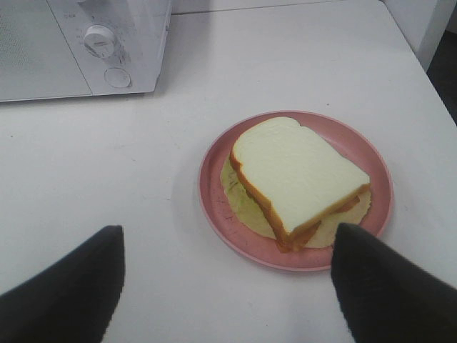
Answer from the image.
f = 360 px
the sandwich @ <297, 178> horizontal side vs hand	right
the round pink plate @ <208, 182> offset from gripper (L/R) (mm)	17 left
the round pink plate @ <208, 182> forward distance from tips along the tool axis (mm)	279
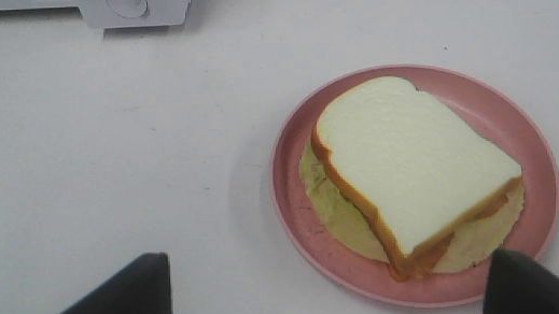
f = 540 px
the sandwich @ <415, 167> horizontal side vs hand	right
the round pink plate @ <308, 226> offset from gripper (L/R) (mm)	9 left
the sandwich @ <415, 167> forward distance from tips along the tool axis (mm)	238
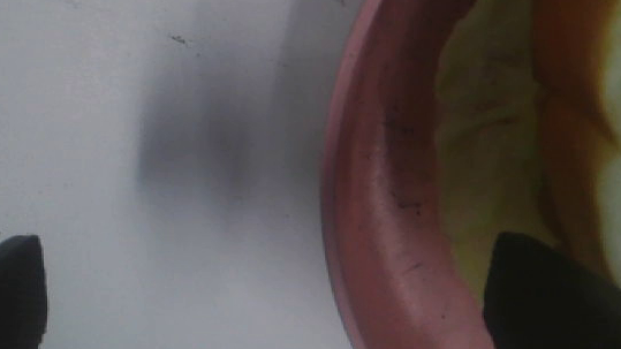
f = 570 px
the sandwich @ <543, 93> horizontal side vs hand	right
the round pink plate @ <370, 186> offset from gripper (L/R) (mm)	29 right
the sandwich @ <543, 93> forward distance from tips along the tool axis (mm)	14
